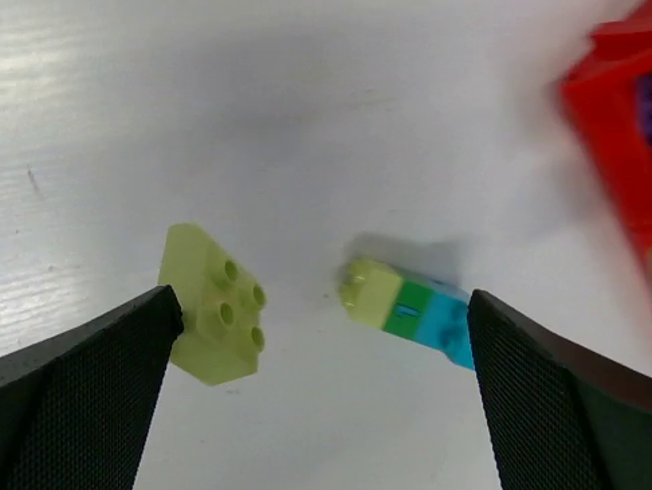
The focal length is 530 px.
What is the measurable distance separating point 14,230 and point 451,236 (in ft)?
0.788

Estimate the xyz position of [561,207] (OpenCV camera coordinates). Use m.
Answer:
(0.163, -0.026, 0.357)

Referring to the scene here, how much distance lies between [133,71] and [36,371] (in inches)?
7.53

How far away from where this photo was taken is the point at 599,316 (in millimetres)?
401

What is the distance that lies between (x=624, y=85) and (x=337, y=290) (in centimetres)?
24.4

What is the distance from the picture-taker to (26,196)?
243mm

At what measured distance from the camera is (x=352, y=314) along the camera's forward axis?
0.946 feet

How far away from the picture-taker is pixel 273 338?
1.010 ft

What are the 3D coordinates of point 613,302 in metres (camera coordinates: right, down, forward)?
(0.226, 0.045, 0.404)

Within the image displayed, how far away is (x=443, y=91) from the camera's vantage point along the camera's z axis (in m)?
0.302

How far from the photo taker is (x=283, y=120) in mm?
275

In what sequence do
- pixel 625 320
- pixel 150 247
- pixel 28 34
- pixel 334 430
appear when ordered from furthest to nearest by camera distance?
pixel 625 320 → pixel 334 430 → pixel 150 247 → pixel 28 34

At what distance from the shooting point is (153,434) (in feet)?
0.980

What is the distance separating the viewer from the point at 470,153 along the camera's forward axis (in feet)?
1.049

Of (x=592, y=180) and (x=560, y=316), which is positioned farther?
(x=560, y=316)

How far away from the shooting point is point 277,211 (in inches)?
11.31

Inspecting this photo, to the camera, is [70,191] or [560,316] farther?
[560,316]

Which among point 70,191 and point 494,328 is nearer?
point 494,328

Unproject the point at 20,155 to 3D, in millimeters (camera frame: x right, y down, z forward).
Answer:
(-137, -41, 238)

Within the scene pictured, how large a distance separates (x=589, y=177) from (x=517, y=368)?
29.7cm

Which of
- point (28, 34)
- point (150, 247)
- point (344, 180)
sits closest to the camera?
point (28, 34)

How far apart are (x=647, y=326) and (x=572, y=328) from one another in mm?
87

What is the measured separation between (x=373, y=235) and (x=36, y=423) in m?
0.243
